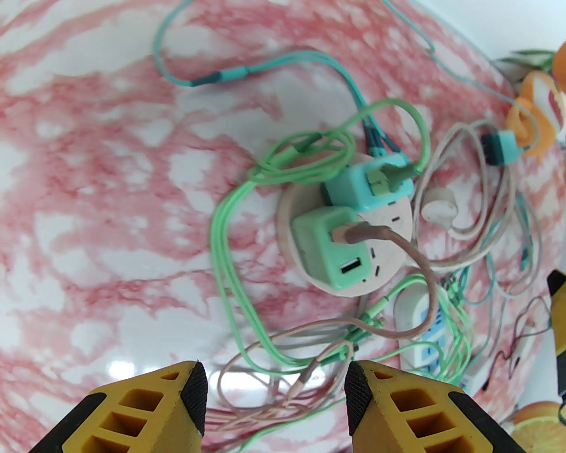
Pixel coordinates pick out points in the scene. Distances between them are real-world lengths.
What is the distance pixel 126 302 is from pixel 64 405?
129 mm

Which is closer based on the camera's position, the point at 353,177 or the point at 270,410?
the point at 353,177

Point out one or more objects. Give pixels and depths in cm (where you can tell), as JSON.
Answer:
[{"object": "plush toy", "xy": [537, 110]}, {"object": "round socket", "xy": [398, 216], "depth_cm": 20.7}, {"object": "white power strip", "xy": [416, 322]}, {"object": "green plug", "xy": [329, 247], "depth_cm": 14.6}, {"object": "teal plug", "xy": [367, 185], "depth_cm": 15.0}]

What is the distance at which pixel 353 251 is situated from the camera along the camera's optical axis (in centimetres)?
14.8

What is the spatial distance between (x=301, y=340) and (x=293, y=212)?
4.22 inches

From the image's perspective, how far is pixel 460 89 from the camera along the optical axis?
0.899 ft

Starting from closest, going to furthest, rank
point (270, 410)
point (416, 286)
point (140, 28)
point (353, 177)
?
1. point (353, 177)
2. point (140, 28)
3. point (270, 410)
4. point (416, 286)

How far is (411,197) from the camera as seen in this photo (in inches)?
9.74

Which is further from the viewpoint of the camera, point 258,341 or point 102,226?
point 258,341

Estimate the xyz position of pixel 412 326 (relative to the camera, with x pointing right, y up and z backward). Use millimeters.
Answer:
(121, -86, -231)

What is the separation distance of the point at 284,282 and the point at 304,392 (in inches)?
4.20

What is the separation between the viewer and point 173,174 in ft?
0.626

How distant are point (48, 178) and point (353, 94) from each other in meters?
0.248

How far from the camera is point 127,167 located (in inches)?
7.11

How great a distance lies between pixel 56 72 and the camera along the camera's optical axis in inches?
6.05

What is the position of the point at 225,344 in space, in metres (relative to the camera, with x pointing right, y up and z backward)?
(-0.037, -0.087, -0.209)

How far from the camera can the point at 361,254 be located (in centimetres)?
15.0

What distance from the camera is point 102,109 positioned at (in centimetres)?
17.1
